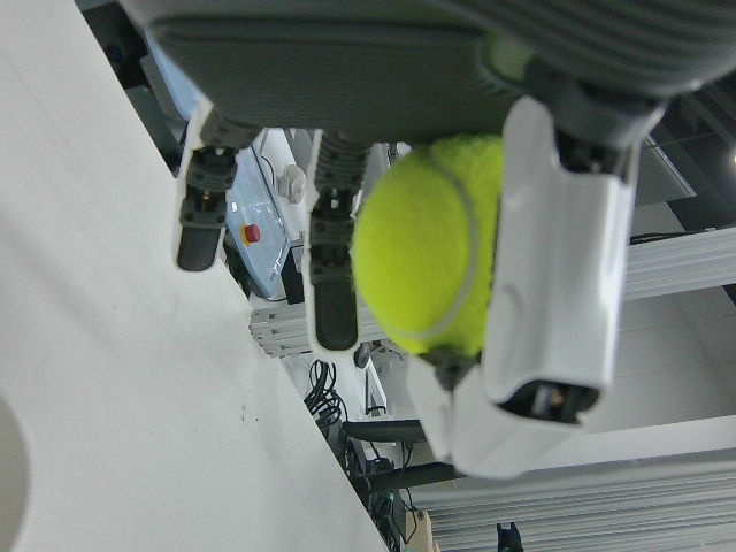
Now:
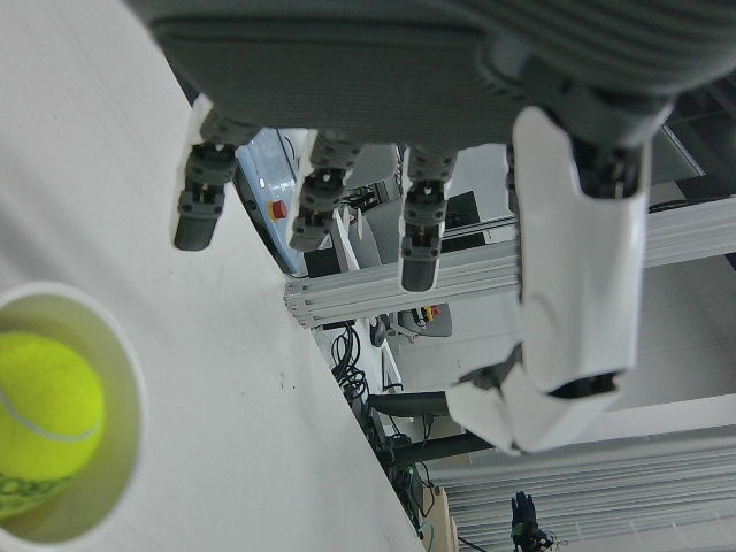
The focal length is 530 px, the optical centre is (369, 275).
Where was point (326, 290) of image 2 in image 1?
[294, 319]
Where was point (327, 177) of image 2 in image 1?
moved
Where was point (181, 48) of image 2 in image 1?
on the gripper
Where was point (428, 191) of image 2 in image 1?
moved
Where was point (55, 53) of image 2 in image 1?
out of view
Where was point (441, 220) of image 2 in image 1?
moved
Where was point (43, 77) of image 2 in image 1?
out of view
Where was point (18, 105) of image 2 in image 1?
out of view
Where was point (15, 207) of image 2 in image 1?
out of view
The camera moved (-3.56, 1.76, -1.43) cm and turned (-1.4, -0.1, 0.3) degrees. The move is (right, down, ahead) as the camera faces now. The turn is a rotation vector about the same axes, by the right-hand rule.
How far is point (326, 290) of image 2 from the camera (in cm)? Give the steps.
Match in image 1: (294, 319)
Lens distortion: small
With the camera's turn undone = (294, 319) rotated by (1.4, 0.1, -0.3) degrees = (295, 306)
Parallax in x = 295 - 326 = -31 px
Pixels from centre = 295 - 369 = -74 px
Depth = (focal length * move right - pixels from centre * move ahead) / parallax = (530 * (-3.56) - (-74) * (-1.43)) / (-31) = (-1886.8 - 105.82) / (-31) = -1992.62 / (-31) = 64.3 cm
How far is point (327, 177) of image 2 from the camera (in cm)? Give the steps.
Match in image 1: it moved, so can't triangulate
Depth by eye ~ 21.3 cm
